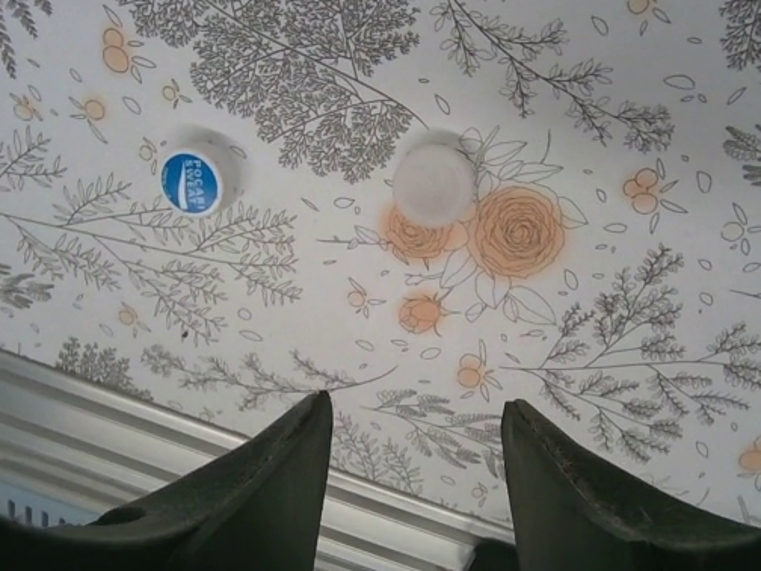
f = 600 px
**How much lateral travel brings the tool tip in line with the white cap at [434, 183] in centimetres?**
Right: 0.6 centimeters

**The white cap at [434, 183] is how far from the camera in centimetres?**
23.6 centimeters

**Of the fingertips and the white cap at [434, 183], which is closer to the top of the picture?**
The white cap at [434, 183]

